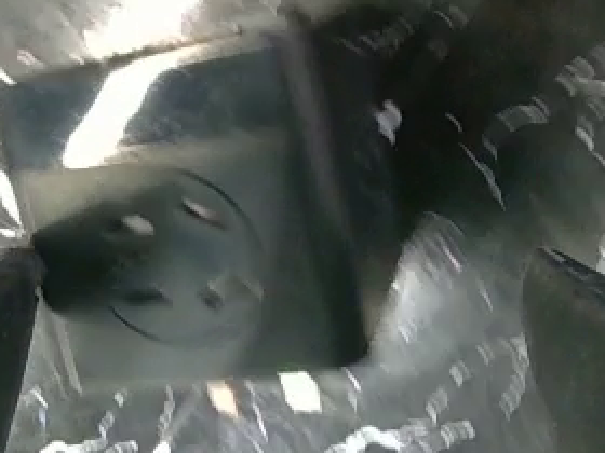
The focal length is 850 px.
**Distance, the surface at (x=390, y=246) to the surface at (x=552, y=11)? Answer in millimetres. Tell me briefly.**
Taking depth into account, the surface at (x=390, y=246) and the surface at (x=552, y=11) are 59 mm apart.

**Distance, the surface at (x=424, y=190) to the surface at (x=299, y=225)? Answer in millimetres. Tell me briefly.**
Taking depth into account, the surface at (x=424, y=190) and the surface at (x=299, y=225) are 62 mm apart.

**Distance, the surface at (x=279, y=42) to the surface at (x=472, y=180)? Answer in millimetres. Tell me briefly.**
Taking depth into account, the surface at (x=279, y=42) and the surface at (x=472, y=180) are 74 mm apart.

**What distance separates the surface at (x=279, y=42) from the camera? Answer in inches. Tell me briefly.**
The depth of the surface at (x=279, y=42) is 5.1 in.

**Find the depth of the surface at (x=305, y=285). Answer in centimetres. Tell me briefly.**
The surface at (x=305, y=285) has a depth from the camera of 13.8 cm.

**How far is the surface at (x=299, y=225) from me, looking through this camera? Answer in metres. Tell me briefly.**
The range from the camera to the surface at (x=299, y=225) is 0.135 m.

